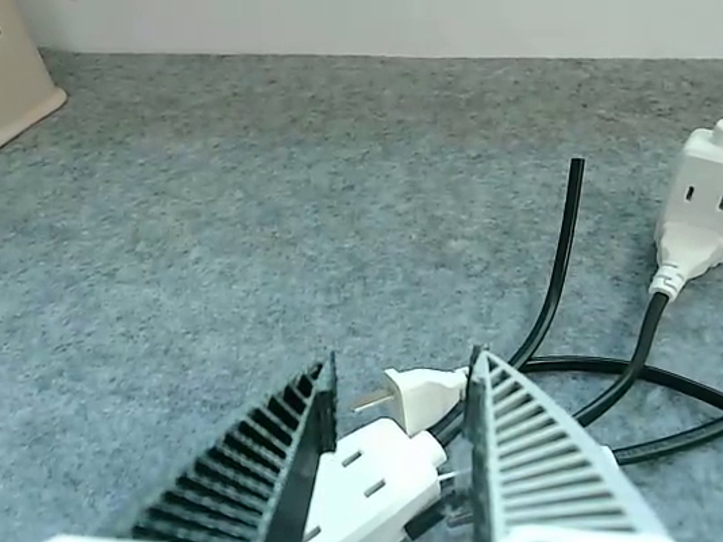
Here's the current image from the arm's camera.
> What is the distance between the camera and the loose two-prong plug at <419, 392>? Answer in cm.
19.4cm.
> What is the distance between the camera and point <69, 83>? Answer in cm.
44.6cm.
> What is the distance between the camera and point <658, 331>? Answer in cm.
22.1cm.
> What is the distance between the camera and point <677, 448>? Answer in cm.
18.4cm.
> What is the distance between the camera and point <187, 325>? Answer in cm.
25.3cm.
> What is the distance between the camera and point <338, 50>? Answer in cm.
41.6cm.
